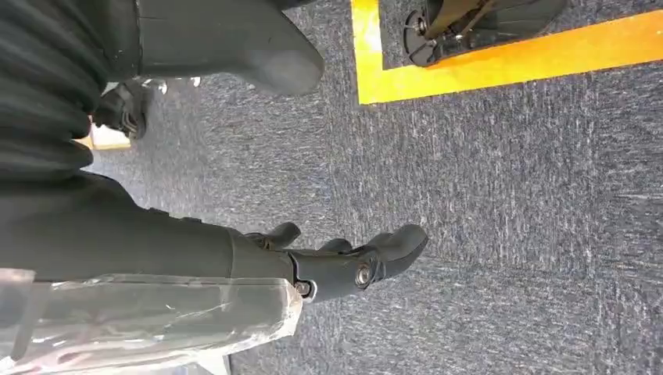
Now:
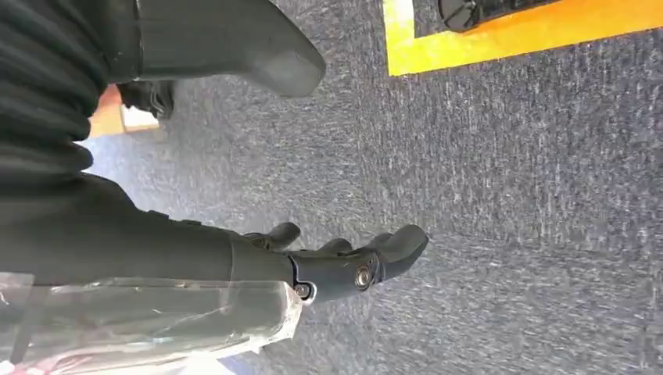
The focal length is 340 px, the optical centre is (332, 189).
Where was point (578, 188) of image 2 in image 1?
[531, 212]
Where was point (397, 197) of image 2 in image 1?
[367, 219]
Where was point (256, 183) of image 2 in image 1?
[229, 204]
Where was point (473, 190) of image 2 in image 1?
[438, 213]
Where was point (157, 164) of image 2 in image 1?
[127, 184]
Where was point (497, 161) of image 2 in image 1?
[459, 186]
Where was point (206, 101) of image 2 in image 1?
[180, 122]
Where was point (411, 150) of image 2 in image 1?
[380, 174]
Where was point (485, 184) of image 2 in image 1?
[449, 208]
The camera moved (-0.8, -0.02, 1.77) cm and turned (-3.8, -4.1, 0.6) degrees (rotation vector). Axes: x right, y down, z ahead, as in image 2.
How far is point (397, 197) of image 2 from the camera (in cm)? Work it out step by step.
Match in image 1: (367, 219)
Lens distortion: small
Without the rotation = (367, 219) rotated by (3.8, 4.1, -0.6) degrees = (392, 196)
Disparity in x = 392 - 397 = -5 px, too small to triangulate
Depth ~ 71.6 cm
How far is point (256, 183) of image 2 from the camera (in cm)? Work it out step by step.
Match in image 1: (229, 204)
Lens distortion: small
Without the rotation = (229, 204) rotated by (3.8, 4.1, -0.6) degrees = (255, 182)
Disparity in x = 255 - 256 = -1 px, too small to triangulate
Depth ~ 105.0 cm
